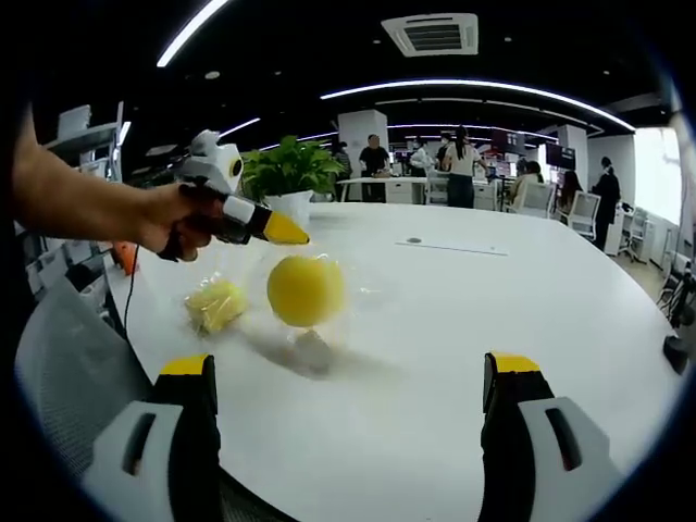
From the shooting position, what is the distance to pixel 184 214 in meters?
0.204

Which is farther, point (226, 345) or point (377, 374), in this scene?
point (226, 345)

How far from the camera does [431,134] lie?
5263 millimetres

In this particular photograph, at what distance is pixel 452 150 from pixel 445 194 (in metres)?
0.669

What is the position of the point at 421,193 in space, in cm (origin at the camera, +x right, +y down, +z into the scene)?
(105.9, -94.9, 322.6)

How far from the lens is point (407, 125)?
532.8cm

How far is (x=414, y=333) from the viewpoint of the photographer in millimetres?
265

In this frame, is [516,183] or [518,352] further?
[516,183]

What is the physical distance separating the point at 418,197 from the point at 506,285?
3.088 meters

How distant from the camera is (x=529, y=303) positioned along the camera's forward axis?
0.898ft

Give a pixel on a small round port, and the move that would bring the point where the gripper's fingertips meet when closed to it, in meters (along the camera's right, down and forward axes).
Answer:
(413, 240), offset (0.157, -0.097, 0.468)

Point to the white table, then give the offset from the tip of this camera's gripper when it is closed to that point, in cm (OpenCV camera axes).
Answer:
(511, 294), offset (25.6, 0.7, 18.1)

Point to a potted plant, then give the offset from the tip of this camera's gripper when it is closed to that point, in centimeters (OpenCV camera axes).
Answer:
[288, 174], offset (-21.0, -31.9, 56.0)

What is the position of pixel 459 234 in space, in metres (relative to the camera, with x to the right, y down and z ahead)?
(0.322, -0.065, 0.623)

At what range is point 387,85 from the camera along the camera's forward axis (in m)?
3.279

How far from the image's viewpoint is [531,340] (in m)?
0.207

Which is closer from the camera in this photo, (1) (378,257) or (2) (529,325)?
(2) (529,325)

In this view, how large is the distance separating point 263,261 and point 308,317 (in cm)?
35.7

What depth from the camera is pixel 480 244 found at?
0.538m

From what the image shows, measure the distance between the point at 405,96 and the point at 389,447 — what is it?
5.680 metres

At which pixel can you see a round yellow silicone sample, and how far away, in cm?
(305, 290), 22.2 cm
